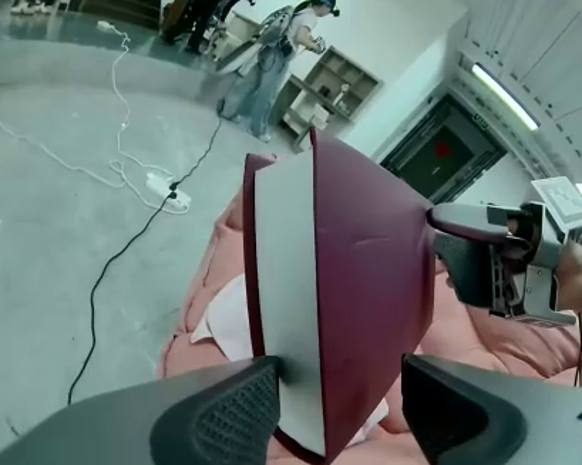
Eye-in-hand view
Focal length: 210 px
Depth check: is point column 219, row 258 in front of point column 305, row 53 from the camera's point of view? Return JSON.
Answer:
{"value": true}
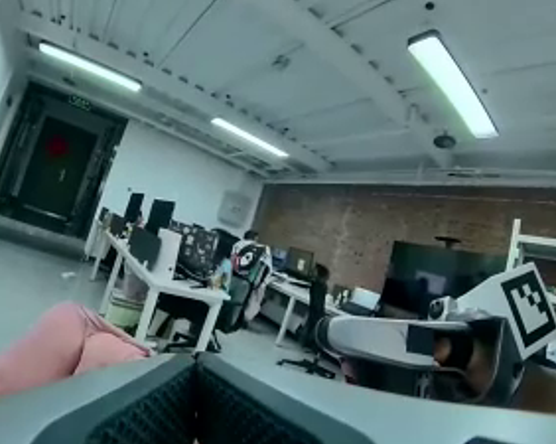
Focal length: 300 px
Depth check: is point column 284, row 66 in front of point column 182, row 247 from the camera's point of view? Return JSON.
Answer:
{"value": false}
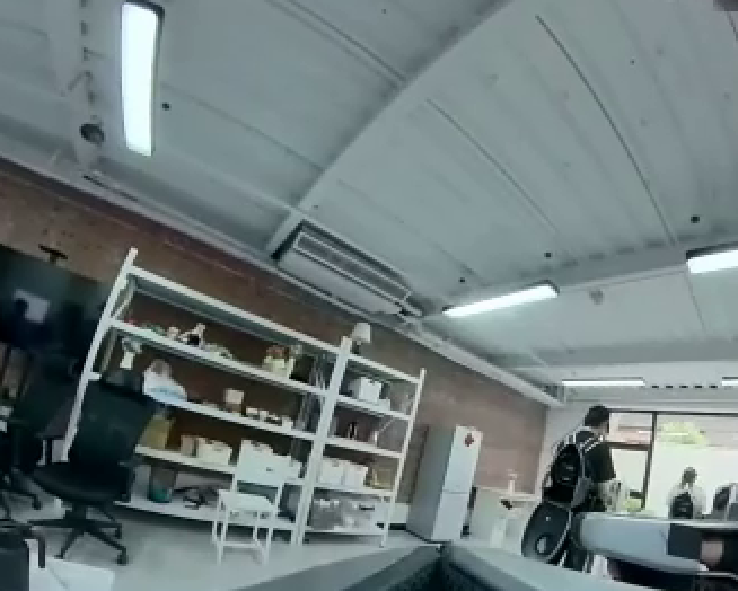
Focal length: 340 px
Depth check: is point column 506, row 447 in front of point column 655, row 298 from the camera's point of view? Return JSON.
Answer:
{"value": false}
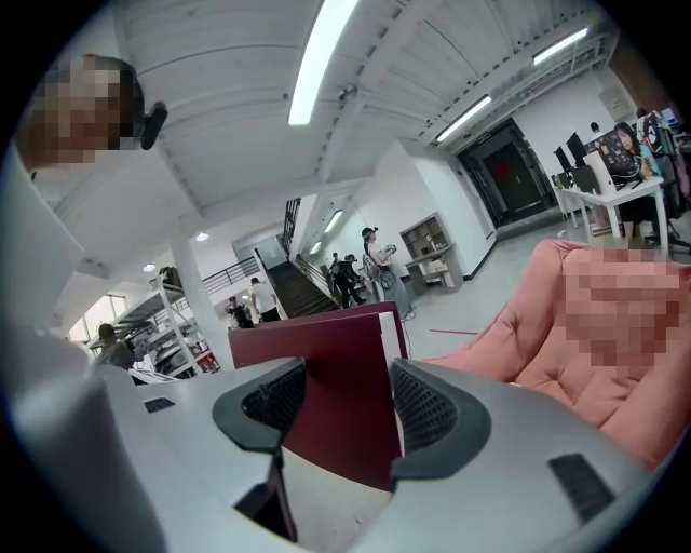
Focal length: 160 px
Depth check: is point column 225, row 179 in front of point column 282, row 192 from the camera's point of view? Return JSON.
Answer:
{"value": true}
